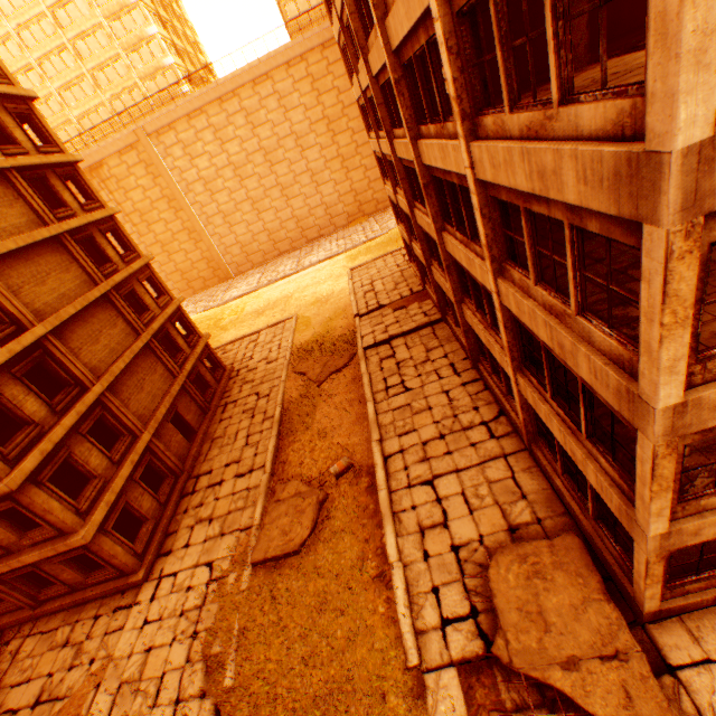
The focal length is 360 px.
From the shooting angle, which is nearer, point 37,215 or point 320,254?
point 37,215

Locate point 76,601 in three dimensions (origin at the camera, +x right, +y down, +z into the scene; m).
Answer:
(-11.59, 10.02, 14.74)

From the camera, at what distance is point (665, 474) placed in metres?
5.16

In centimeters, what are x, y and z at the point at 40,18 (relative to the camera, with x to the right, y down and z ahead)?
(-3613, -3868, 4078)

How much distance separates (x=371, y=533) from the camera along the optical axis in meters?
11.6

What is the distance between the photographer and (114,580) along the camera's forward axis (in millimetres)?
14641

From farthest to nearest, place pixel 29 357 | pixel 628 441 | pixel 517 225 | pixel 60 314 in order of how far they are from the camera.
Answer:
pixel 60 314
pixel 29 357
pixel 517 225
pixel 628 441

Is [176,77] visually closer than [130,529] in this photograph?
No

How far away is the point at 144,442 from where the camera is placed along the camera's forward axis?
16.8 meters

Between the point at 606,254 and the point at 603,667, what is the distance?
7.98 m

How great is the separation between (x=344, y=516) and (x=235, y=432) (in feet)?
33.7

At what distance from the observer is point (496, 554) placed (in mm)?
9328

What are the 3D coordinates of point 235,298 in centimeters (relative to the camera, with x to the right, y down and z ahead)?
(-1352, -660, 3950)

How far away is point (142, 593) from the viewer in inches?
550

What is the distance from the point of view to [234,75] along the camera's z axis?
37312 millimetres

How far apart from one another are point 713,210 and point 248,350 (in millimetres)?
28688

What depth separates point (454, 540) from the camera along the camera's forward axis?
10484 mm

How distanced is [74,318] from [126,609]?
12.3m

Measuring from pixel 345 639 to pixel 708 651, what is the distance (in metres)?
7.76

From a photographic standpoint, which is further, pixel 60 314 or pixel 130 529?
pixel 130 529

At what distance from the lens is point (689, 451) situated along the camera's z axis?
22.4ft

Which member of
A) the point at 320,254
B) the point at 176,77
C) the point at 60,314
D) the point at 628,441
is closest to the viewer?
the point at 628,441

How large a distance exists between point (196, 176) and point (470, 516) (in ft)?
152
